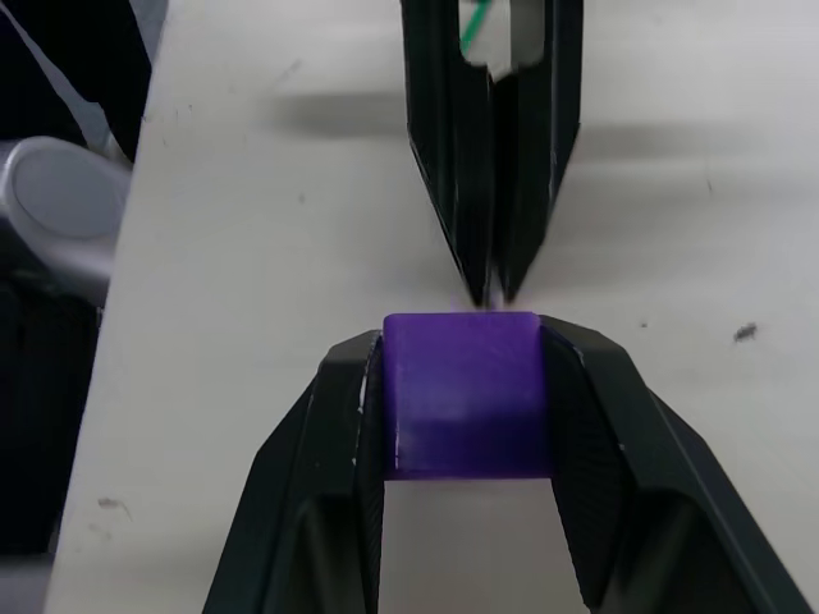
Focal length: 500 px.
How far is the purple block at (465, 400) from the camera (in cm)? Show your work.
True size ≈ 2.7 cm
Edges: (463, 314), (468, 478)
Apparent size = √((468 - 463)² + (478 - 314)²) = 164 px
Distance = focal length × true size / apparent size = 500 × 2.7 / 164 = 8.2 cm
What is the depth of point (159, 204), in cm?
14.4
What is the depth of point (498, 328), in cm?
8.6
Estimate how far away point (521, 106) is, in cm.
9.8
